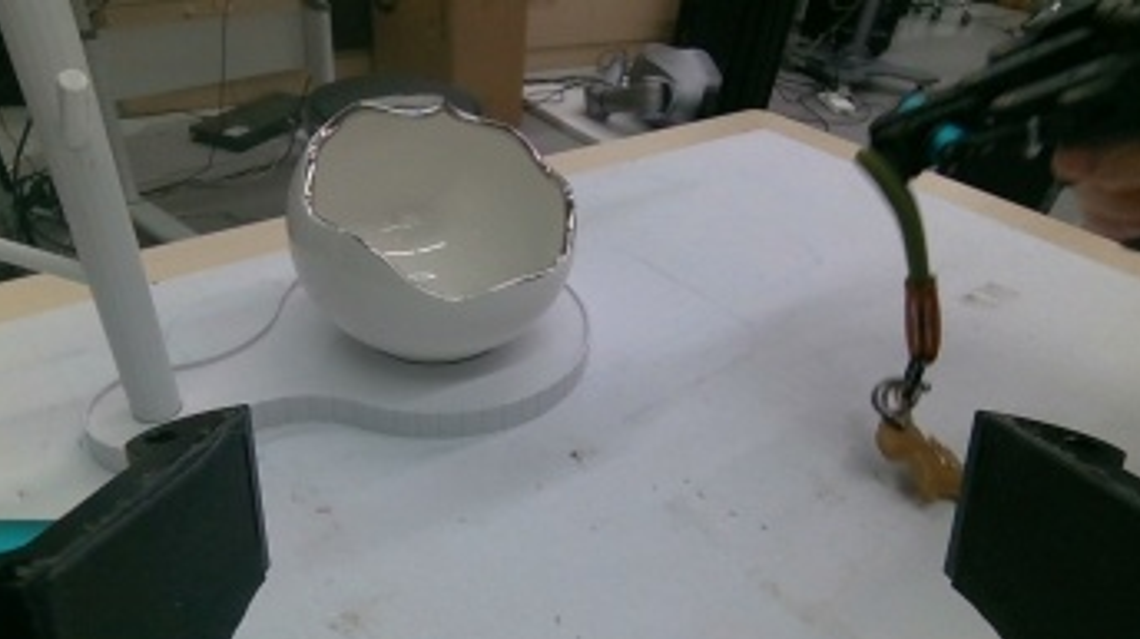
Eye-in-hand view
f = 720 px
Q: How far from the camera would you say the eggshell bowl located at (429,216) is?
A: ~0.388 m
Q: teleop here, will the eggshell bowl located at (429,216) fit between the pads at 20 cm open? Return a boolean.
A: True
